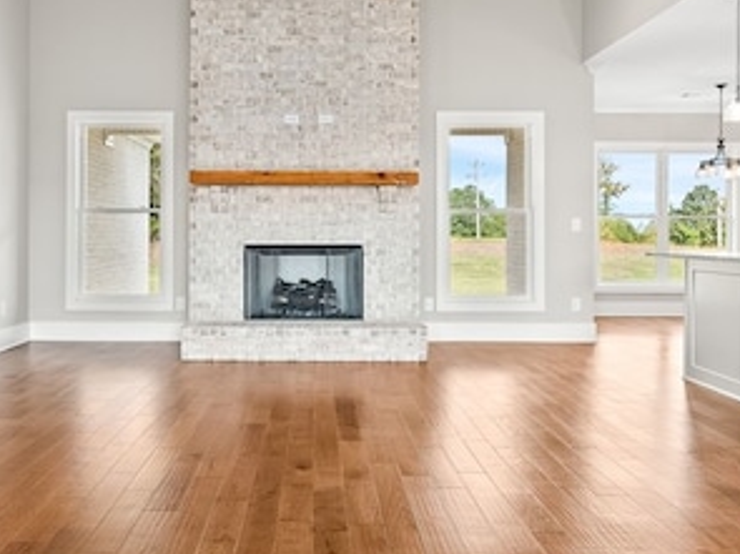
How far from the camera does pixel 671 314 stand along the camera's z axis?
10042 mm

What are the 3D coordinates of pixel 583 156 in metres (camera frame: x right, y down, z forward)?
(2.06, -1.21, 7.15)

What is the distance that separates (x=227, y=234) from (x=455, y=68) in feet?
9.18

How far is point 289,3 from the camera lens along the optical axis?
243 inches

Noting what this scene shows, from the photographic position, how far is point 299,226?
6.35m

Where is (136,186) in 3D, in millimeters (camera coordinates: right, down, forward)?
(-2343, -903, 6736)

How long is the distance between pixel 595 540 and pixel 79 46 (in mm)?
6229

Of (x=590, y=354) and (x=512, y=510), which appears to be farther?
(x=590, y=354)

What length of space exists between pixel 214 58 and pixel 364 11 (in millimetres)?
1427

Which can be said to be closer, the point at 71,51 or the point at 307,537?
the point at 307,537

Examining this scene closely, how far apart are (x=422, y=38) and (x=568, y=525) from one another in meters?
5.42

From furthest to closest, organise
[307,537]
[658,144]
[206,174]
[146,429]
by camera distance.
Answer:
1. [658,144]
2. [206,174]
3. [146,429]
4. [307,537]

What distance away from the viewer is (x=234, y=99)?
6176 millimetres

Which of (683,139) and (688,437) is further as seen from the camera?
(683,139)

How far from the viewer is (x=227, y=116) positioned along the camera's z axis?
243 inches

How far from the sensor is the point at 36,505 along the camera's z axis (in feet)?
8.29

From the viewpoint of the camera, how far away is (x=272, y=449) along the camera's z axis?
3.31 meters

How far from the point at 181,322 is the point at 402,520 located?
4632 mm

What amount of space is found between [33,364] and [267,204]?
239cm

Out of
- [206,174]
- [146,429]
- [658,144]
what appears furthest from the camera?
[658,144]

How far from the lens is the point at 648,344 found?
23.8 ft

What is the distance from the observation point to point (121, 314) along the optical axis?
6.68 meters

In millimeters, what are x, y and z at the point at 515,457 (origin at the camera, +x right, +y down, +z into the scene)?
(637, 812, 3335)
